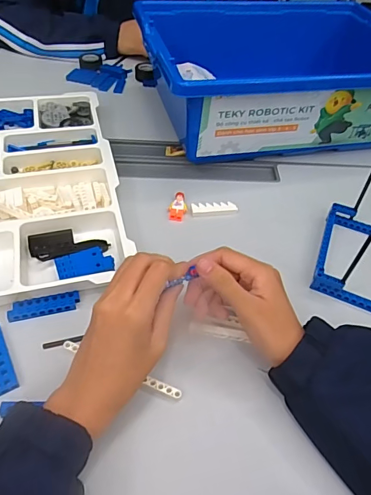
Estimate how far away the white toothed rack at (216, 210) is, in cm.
52.8
